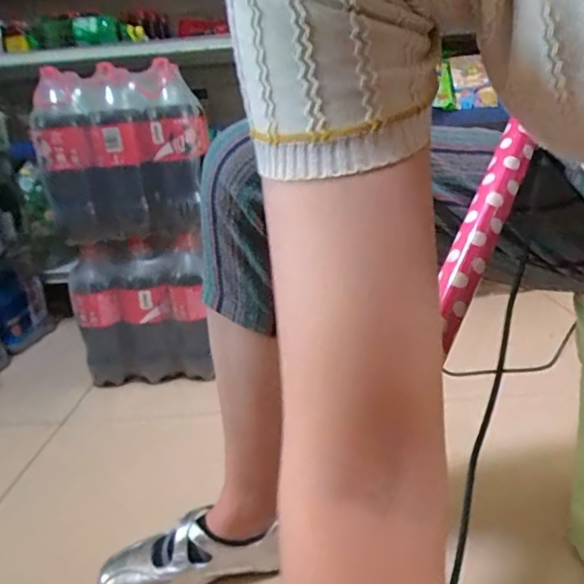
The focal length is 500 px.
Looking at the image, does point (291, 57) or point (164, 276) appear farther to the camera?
point (164, 276)

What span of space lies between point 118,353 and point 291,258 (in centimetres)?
93.5

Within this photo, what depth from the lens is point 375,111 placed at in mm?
207

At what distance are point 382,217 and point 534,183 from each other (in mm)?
313

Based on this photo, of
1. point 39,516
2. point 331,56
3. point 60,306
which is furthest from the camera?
point 60,306

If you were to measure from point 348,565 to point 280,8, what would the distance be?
0.756 feet

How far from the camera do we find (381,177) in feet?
0.689

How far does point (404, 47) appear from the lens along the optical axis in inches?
8.36

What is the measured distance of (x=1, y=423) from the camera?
3.390 feet

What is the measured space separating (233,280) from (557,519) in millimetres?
563

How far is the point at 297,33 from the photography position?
20.2cm

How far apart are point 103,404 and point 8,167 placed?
81.0 centimetres

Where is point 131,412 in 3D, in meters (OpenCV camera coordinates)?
(-0.325, 0.245, 1.021)

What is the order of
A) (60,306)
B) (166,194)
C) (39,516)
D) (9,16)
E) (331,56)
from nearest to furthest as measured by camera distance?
(331,56) → (39,516) → (166,194) → (60,306) → (9,16)

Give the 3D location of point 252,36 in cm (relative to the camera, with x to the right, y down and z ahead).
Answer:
(-1.7, -10.8, 21.3)

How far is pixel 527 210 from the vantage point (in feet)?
1.498

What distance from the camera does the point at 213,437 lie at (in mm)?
1050

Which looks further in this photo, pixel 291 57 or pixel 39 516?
pixel 39 516

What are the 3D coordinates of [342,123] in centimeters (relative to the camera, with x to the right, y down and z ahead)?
(2.1, -7.0, 20.8)

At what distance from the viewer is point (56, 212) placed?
1.015 meters

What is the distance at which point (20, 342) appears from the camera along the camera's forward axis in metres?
1.261

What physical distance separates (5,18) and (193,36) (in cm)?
80.0

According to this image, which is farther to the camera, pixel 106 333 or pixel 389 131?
pixel 106 333
